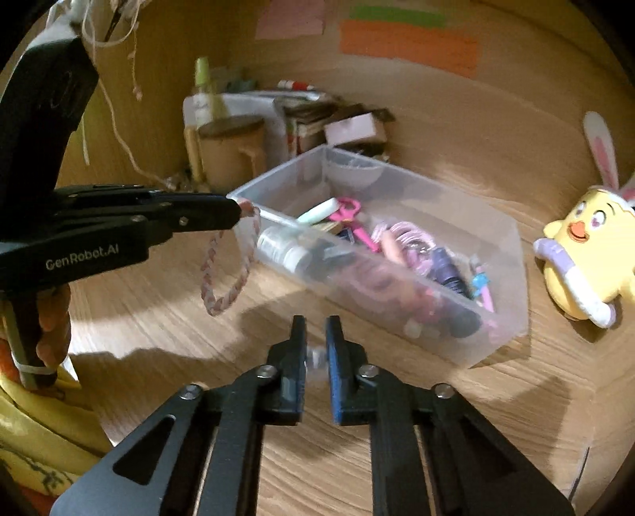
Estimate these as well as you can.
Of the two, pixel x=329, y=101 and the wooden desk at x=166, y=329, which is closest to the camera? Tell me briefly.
Going with the wooden desk at x=166, y=329.
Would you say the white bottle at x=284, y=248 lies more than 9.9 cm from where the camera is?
Yes.
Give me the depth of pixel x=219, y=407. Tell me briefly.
Estimated at 6.4 cm.
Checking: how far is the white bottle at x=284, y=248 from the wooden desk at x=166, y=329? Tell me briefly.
Close to 13.3 cm.
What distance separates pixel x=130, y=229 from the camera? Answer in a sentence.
It's about 7.6 cm away.
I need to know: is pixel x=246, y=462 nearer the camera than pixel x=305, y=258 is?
Yes.
